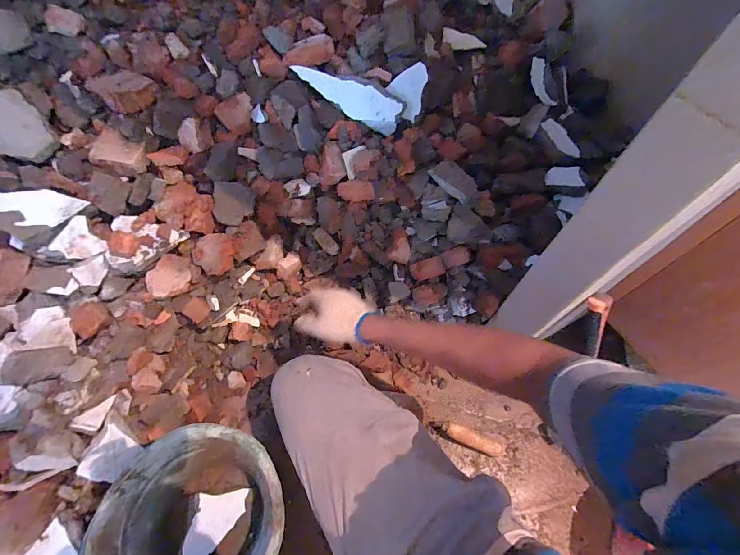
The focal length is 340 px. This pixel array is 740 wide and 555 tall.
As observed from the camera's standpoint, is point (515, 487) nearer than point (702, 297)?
No

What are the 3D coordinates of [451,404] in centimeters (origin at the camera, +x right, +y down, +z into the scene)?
(18.4, 28.8, 78.0)

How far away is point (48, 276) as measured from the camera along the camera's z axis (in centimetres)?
64.2

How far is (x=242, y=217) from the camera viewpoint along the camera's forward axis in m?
0.714

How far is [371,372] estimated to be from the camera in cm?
79.6

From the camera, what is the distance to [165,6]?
0.748m

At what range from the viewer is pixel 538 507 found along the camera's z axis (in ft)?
2.251

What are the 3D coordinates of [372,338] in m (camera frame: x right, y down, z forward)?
(0.003, 0.091, 0.511)

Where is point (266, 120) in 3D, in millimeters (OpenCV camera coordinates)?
(-220, -334, 732)

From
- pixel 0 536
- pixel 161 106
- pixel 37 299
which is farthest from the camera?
pixel 161 106

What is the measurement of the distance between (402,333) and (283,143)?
1.642 ft

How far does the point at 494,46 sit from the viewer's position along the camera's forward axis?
88.6cm

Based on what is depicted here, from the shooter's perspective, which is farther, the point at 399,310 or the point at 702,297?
the point at 399,310

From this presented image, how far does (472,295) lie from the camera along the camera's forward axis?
757mm

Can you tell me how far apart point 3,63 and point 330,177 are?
661 mm

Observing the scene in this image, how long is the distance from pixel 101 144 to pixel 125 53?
18.1 cm

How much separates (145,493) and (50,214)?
20.32 inches

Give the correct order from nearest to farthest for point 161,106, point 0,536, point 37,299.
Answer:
point 0,536
point 37,299
point 161,106

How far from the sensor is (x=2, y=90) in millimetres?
640

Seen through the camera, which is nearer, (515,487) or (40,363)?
(40,363)

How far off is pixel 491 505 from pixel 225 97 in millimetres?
816

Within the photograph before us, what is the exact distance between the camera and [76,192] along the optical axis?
25.92 inches

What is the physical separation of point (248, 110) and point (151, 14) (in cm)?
30.9
